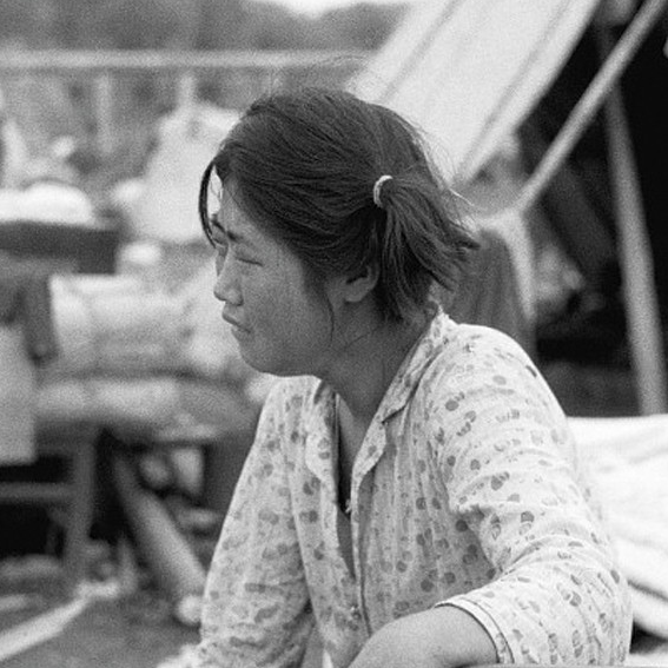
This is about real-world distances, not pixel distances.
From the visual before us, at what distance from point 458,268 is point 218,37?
24.6 meters

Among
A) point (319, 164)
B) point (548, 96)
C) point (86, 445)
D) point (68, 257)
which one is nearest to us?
point (319, 164)

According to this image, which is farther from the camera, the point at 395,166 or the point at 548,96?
the point at 548,96

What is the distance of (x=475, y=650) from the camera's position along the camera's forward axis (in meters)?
1.40

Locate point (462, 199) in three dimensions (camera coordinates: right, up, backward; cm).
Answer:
(14, 15, -200)

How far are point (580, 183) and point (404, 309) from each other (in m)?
8.51

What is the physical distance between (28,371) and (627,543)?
3.47 m

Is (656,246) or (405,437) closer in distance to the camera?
(405,437)

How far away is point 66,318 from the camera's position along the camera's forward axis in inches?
249

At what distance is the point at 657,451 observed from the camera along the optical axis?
13.2 ft

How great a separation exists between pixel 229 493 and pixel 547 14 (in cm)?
238

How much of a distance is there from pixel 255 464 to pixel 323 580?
0.57 ft

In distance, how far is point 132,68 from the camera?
15.5 m

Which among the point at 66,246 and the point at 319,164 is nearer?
the point at 319,164

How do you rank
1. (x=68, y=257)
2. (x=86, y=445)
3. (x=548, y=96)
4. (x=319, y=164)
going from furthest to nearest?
(x=548, y=96) > (x=68, y=257) > (x=86, y=445) > (x=319, y=164)

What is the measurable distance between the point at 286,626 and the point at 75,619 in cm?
413

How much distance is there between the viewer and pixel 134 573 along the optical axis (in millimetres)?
6605

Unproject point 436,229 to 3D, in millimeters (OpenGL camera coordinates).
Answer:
(108, 110, -1876)

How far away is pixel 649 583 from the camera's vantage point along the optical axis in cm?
278

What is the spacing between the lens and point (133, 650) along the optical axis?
5840mm

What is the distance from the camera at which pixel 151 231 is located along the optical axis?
14548 mm

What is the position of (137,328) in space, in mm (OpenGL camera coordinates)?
(-720, 22, -6469)

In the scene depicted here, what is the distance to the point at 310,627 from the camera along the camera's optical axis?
2218mm
